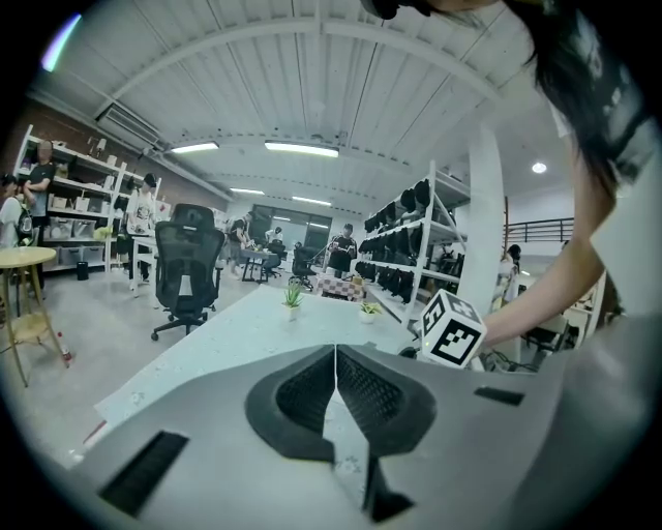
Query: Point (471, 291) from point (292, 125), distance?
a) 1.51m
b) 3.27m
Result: b) 3.27m
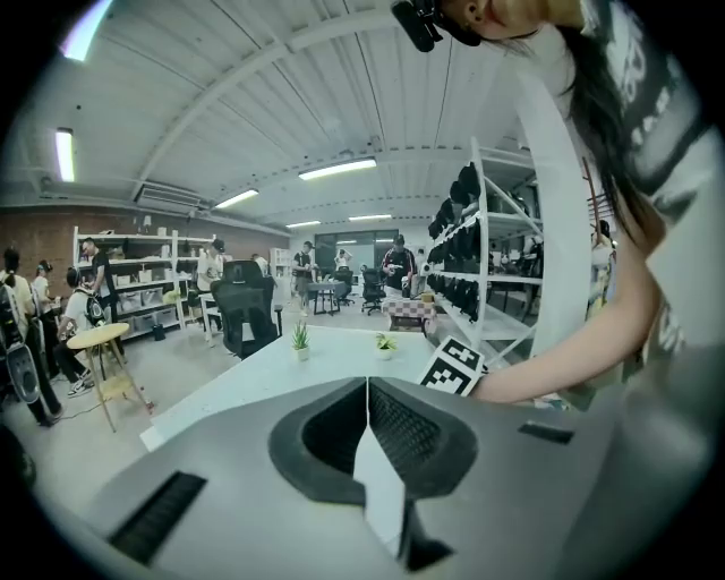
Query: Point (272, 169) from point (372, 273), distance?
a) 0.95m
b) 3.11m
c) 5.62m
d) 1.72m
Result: b) 3.11m
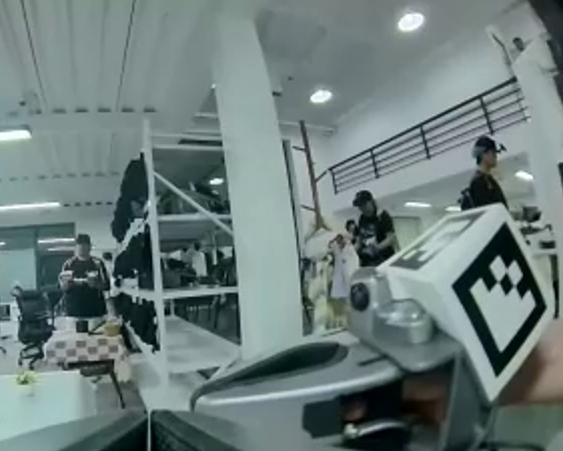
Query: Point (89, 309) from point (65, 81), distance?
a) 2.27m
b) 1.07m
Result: a) 2.27m
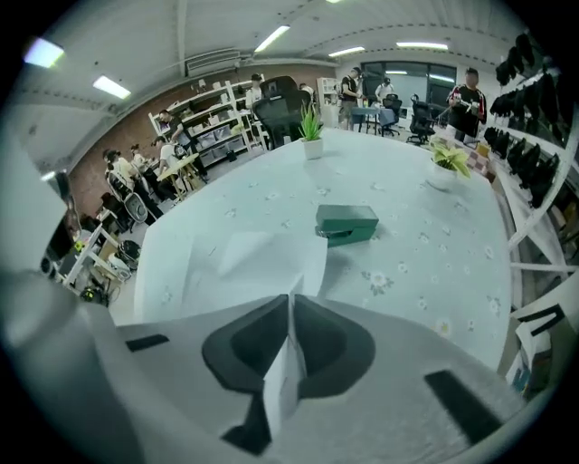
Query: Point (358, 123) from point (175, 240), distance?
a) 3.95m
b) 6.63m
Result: a) 3.95m
